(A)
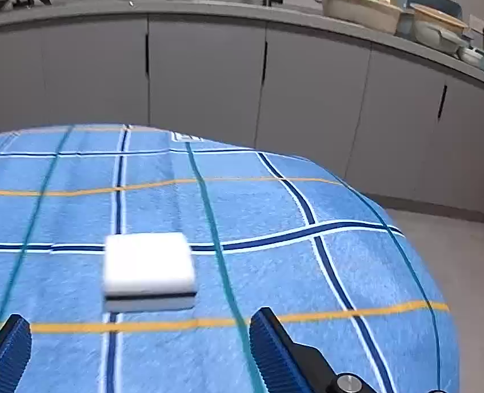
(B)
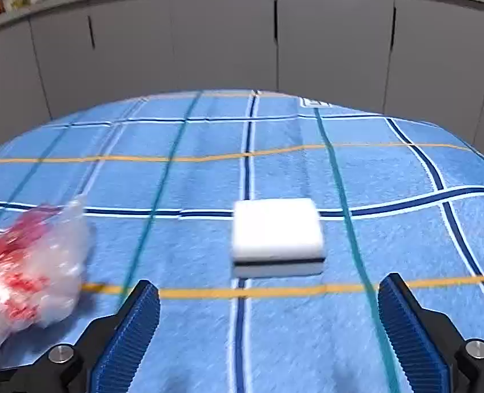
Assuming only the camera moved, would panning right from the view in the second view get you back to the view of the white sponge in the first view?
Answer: yes
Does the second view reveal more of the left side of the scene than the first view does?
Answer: yes
